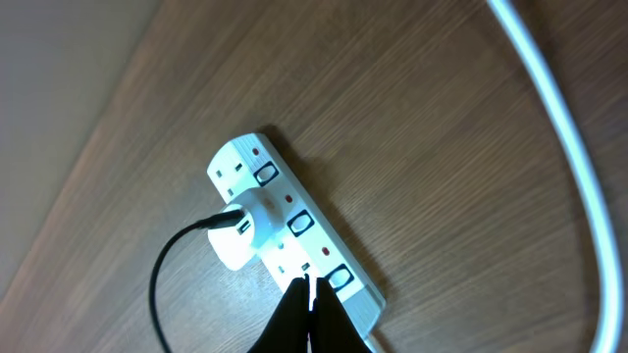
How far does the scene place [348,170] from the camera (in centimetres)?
26.8

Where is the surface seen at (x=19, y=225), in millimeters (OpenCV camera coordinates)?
(-475, 81, 513)

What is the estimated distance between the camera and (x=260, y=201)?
0.248m

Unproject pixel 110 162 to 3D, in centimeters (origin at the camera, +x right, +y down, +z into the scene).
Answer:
(-27.5, -1.8, 43.3)

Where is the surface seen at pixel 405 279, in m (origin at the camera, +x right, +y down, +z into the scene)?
(0.074, 0.082, 0.248)

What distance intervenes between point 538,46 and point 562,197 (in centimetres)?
9.8

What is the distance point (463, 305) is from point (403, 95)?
0.530 ft

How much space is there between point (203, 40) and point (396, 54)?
0.214m

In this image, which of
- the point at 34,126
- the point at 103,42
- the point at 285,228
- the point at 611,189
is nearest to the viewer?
the point at 611,189

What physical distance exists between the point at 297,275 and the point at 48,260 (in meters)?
0.504

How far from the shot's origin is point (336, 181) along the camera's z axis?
274 mm

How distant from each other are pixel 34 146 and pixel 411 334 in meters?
0.508

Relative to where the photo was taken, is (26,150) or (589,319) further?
(26,150)

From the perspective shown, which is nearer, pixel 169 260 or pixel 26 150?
pixel 169 260

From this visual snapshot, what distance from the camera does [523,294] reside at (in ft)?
0.693

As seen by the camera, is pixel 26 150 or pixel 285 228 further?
pixel 26 150

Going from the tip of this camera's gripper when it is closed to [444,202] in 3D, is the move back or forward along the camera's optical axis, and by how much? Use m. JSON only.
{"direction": "forward", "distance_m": 0.138}

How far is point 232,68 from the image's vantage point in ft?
1.069

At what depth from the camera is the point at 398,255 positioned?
250 millimetres

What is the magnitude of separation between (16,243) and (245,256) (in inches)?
21.12

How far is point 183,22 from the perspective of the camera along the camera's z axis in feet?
1.172

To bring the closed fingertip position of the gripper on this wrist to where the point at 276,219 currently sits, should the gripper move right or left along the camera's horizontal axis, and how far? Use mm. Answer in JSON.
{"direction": "left", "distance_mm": 27}

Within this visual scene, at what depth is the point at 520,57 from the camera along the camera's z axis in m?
0.208

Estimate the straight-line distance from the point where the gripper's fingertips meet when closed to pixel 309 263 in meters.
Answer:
0.170

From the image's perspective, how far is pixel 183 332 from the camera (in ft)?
1.224

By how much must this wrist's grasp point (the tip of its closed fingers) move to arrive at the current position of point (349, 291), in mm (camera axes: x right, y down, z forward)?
(31, 56, 154)

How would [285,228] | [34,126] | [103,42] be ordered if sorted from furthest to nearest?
[34,126], [103,42], [285,228]
